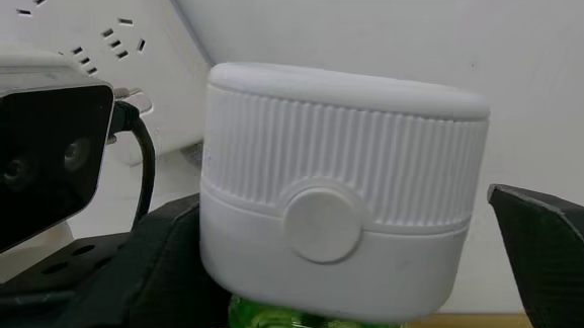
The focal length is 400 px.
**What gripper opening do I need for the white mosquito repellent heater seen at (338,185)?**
0.052 m

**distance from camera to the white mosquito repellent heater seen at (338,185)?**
0.067 m

